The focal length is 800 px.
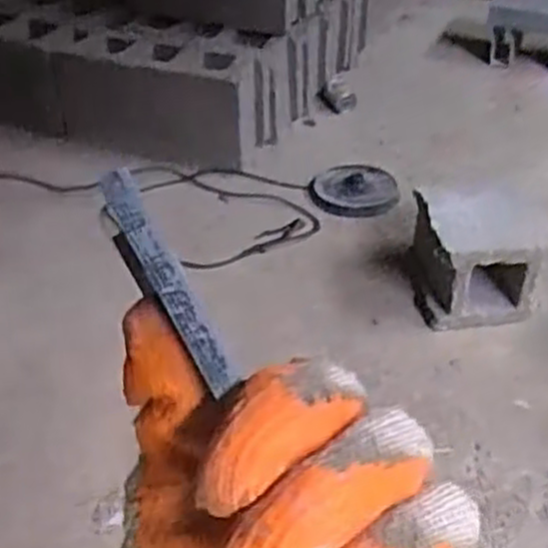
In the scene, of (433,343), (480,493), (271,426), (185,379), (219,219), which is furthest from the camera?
(219,219)

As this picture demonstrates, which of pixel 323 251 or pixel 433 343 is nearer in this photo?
pixel 433 343

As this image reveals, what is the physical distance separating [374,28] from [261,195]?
760mm

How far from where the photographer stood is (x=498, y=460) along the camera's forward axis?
39.15 inches

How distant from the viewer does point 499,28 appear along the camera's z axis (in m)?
1.97

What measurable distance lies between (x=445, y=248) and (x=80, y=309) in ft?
1.79

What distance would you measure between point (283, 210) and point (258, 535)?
1310mm

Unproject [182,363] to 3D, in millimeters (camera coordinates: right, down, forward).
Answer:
(-26, 25, 226)

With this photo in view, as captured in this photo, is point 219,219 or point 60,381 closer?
point 60,381

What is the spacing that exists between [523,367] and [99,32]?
107.5 cm

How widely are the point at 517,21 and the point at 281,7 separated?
0.64m

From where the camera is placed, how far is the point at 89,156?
1.58 m

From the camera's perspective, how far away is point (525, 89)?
1866 millimetres

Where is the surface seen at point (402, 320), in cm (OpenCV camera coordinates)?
(19.8, 7.2, 121.5)

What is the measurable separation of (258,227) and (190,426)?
4.061 ft

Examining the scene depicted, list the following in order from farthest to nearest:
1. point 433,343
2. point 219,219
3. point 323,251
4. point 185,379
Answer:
point 219,219 → point 323,251 → point 433,343 → point 185,379

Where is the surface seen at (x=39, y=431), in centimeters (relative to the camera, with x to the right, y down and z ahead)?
(-29.5, 20.0, 102.7)

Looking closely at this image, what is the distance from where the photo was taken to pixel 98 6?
181.8 centimetres

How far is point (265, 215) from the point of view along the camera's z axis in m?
1.47

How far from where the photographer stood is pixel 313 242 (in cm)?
136.0

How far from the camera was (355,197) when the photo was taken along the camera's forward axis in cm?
146.9

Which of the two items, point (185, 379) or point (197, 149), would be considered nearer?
point (185, 379)

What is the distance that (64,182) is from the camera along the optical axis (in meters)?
1.51
